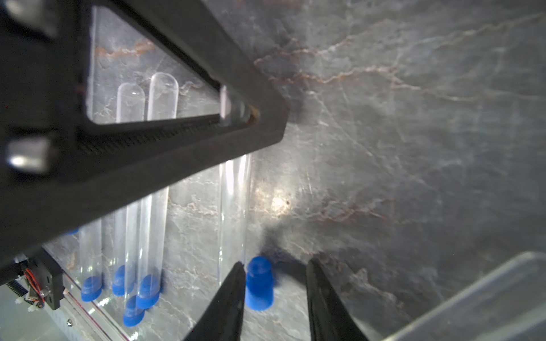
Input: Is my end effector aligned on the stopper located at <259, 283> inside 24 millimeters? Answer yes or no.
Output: yes
